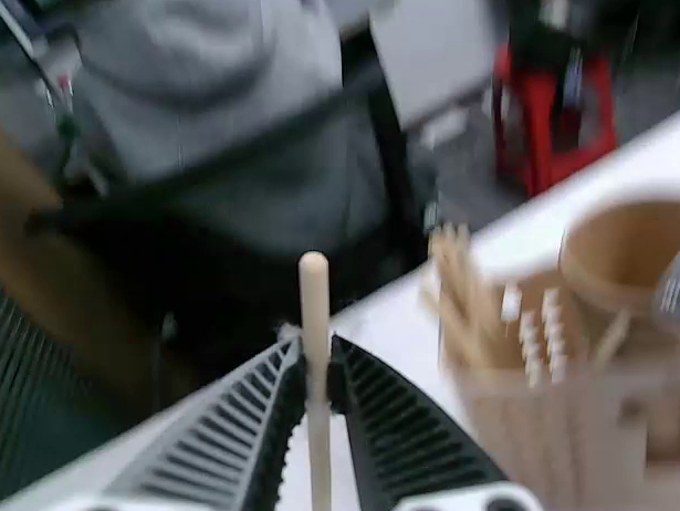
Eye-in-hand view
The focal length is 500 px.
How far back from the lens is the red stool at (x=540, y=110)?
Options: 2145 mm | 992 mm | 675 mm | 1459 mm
1459 mm
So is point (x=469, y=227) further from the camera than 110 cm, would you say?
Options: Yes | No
Yes
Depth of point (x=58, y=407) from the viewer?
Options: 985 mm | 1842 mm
985 mm
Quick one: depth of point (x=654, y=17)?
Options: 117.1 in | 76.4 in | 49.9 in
76.4 in
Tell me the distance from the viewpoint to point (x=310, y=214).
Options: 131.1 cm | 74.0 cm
74.0 cm
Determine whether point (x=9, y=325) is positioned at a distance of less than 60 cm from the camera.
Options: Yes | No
No
